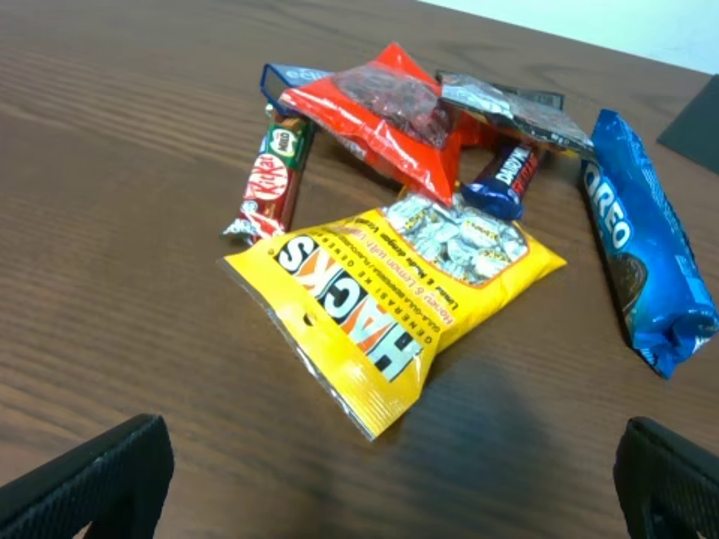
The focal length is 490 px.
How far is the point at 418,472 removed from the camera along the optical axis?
8.30 inches

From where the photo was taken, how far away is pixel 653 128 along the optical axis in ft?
1.39

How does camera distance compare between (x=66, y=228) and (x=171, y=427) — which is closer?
(x=171, y=427)

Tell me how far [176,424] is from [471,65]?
1.325 feet

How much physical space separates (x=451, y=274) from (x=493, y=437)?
0.263ft

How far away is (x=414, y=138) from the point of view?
0.28 meters

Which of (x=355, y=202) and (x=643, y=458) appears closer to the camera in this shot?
(x=643, y=458)

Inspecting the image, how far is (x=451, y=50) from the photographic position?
1.559 ft

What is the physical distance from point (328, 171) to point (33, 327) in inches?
7.43

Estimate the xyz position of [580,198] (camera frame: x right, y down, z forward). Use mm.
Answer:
(161, -52, 345)

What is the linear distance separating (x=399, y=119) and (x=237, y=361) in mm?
165

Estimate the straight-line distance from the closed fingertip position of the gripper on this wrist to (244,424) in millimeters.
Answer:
139

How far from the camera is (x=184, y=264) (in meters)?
0.27

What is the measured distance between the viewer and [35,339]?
235 millimetres

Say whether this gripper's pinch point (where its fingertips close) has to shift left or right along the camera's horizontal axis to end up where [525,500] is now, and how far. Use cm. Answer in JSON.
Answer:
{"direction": "right", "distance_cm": 6.7}

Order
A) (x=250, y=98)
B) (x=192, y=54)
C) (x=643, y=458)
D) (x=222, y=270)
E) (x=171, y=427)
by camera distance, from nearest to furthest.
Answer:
(x=643, y=458)
(x=171, y=427)
(x=222, y=270)
(x=250, y=98)
(x=192, y=54)

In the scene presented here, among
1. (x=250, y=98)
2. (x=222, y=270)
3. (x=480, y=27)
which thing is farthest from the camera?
(x=480, y=27)

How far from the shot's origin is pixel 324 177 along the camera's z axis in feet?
1.08

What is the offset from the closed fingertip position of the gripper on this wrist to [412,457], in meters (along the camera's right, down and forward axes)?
(0.019, 0.050, 0.120)

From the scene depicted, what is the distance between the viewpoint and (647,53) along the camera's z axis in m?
0.55

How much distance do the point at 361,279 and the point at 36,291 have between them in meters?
0.16

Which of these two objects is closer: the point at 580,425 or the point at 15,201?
the point at 580,425

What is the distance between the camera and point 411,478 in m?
0.21

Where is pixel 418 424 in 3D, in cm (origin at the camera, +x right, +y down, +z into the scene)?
(2.8, 7.2, 22.5)

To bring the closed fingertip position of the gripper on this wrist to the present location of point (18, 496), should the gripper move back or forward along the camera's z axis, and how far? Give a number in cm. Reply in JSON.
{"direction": "back", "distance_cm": 3.0}

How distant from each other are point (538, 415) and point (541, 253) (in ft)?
0.30

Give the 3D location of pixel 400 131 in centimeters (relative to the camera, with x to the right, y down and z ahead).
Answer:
(2.4, -8.0, 28.2)
